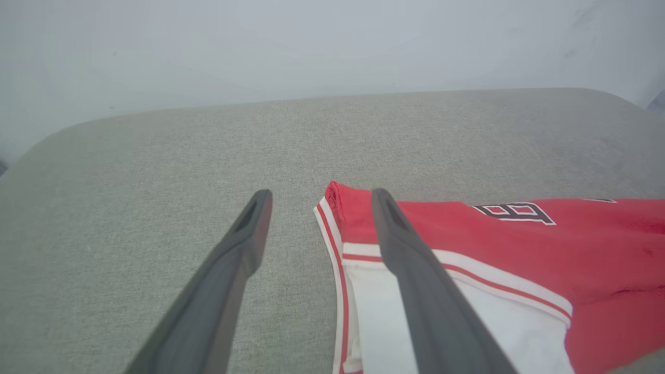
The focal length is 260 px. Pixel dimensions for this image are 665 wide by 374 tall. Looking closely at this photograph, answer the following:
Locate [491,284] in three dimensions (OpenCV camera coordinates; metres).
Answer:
(0.118, 0.079, 0.185)

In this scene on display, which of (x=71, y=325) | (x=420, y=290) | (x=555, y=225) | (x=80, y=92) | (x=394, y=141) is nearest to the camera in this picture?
(x=420, y=290)

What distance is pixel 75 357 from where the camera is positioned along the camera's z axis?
0.161 metres

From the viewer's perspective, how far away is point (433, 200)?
262 mm

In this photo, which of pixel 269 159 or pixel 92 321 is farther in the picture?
pixel 269 159

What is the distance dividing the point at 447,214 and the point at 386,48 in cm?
45.3

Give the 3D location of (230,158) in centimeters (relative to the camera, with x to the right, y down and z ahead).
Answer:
(-12.2, -2.4, 30.2)

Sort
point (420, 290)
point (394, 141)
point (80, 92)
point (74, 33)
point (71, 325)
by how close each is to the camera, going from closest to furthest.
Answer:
point (420, 290) → point (71, 325) → point (394, 141) → point (74, 33) → point (80, 92)

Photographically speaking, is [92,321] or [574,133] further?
[574,133]

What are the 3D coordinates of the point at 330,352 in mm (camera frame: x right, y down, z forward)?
(-1, 121, 172)

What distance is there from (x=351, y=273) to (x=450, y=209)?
0.114m

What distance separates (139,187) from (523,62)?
84.2 centimetres

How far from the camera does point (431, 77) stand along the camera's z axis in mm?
618

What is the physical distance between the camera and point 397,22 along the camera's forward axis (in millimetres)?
518

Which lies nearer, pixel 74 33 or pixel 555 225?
pixel 555 225

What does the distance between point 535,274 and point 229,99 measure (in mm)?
602

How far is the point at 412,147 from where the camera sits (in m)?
0.321

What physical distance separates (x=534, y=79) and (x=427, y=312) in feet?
2.825

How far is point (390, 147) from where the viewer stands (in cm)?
32.2

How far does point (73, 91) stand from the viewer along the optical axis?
1.653 feet

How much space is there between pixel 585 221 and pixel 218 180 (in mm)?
373

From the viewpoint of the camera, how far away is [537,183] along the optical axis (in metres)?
0.283

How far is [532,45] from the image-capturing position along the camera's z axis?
1.967 ft
